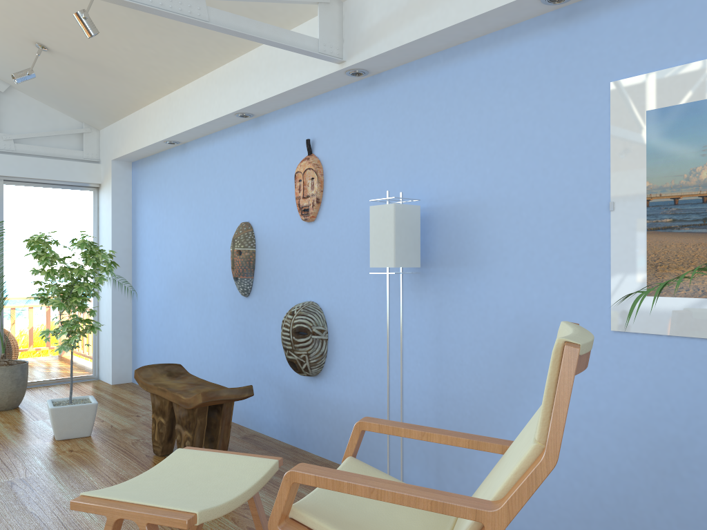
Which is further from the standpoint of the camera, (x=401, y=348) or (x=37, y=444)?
(x=37, y=444)

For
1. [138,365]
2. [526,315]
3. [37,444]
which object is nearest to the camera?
[526,315]

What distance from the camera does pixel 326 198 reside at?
367 cm

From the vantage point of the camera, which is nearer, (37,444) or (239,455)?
(239,455)

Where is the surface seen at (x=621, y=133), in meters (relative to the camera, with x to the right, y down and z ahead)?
(1.00, -0.49, 2.28)

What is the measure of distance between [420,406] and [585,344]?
1664 mm

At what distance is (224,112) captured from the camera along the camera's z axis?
4.24 metres

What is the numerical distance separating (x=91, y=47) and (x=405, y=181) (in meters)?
2.87

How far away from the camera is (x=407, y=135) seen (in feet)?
10.3

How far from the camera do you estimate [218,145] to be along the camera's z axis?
4.72 meters

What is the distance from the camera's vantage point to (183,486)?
83.6 inches

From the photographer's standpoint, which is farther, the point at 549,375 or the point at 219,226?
the point at 219,226

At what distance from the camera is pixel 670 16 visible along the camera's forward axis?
7.06ft

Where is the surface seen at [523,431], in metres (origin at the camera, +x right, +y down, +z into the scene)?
(0.53, 0.52, 1.91)

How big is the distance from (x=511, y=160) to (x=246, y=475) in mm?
1680

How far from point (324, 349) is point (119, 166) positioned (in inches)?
139

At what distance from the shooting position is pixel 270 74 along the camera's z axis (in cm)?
378

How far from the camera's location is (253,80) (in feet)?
12.9

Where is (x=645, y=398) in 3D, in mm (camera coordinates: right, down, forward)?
(1058, 483, 2215)

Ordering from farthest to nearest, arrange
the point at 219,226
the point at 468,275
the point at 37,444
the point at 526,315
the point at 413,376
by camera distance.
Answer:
the point at 219,226
the point at 37,444
the point at 413,376
the point at 468,275
the point at 526,315

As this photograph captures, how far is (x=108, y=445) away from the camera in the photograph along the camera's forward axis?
396 centimetres

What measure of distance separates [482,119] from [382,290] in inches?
41.0

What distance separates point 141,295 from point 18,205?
143cm
